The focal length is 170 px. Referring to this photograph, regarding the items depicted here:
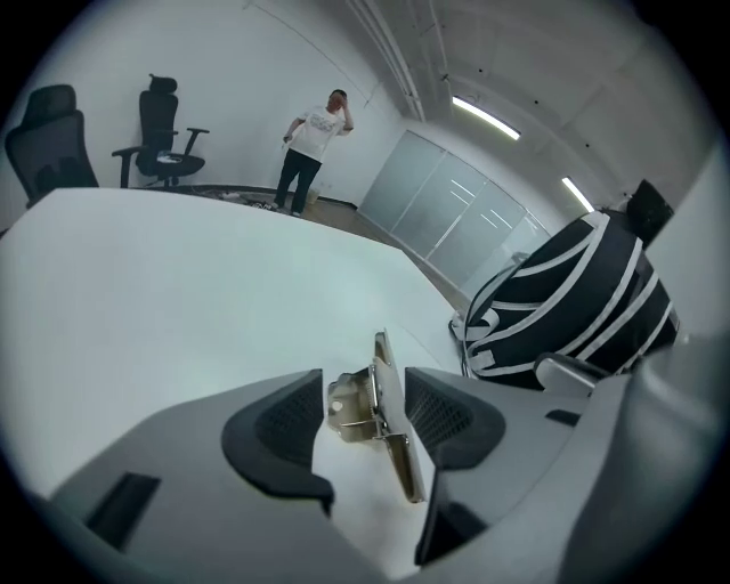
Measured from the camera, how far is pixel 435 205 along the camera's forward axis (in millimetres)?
3624

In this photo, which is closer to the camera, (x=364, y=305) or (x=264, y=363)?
(x=264, y=363)

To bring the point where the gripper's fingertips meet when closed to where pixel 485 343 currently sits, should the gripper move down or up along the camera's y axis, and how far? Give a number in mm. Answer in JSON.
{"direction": "down", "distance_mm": 35}

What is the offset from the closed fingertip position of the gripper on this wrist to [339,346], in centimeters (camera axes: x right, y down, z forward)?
(-3.3, 0.6, 6.6)

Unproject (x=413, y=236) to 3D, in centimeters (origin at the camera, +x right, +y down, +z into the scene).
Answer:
(122.7, -130.5, 404.1)

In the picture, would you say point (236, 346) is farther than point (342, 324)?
No

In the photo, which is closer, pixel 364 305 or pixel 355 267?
pixel 364 305

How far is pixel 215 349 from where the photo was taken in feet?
0.354

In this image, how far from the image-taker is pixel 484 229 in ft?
10.624

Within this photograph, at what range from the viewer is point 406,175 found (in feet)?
12.260

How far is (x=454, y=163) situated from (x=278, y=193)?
3793 mm

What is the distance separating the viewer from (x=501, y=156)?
8.626 ft

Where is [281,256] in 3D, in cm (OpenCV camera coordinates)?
(-12.0, -4.9, 23.5)

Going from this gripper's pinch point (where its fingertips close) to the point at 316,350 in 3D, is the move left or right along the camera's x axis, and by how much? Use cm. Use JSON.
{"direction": "left", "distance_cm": 5.3}

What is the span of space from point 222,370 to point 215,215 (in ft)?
0.819

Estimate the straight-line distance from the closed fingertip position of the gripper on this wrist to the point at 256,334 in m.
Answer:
0.109

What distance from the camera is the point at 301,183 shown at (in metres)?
1.947

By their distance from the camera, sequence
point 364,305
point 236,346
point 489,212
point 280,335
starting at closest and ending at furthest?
1. point 236,346
2. point 280,335
3. point 364,305
4. point 489,212

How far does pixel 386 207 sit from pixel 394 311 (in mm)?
4512

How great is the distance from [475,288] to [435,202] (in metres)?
2.187

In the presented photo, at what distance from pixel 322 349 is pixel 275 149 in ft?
9.734

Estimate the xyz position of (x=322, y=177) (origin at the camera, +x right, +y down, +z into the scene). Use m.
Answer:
(-0.828, -2.262, 3.058)

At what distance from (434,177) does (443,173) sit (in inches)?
9.01

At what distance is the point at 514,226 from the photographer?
291.1 centimetres

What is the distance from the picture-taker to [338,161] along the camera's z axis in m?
2.995

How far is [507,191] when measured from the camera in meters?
2.812

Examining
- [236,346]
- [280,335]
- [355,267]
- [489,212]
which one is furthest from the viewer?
[489,212]
